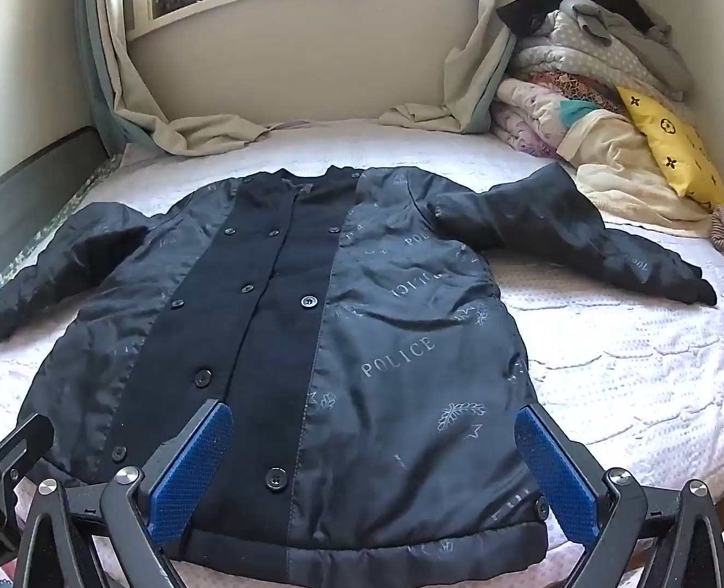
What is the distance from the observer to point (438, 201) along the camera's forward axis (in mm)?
377

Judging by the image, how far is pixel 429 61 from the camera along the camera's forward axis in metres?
0.884

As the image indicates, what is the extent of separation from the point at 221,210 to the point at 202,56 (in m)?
0.807

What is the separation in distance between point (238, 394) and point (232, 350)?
1.82 inches

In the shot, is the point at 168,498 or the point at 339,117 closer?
the point at 168,498

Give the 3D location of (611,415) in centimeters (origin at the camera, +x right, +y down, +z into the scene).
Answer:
(19.3, 9.2, 19.5)

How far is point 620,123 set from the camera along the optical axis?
0.510 meters

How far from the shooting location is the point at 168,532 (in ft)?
0.193

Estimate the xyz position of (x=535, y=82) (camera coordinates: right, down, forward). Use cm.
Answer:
(46.5, -58.5, 69.2)

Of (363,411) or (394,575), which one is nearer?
(394,575)

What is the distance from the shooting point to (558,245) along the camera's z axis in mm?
312

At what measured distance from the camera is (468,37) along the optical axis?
0.813 m

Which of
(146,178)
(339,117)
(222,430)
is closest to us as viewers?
(222,430)

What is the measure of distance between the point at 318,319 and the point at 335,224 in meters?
0.191

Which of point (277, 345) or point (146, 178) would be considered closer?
point (277, 345)

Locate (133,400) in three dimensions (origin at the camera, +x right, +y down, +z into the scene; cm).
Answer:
(-18.7, 8.4, 21.7)

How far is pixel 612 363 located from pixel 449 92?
96.6 centimetres

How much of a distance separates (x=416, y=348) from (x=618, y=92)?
0.839 meters

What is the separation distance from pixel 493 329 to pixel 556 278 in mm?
150

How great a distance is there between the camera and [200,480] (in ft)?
0.276

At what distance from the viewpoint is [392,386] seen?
21.7 centimetres

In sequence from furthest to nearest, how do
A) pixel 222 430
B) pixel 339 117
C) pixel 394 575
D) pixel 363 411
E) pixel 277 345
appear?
1. pixel 339 117
2. pixel 277 345
3. pixel 363 411
4. pixel 394 575
5. pixel 222 430

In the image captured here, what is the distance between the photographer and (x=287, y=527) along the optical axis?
15.2cm
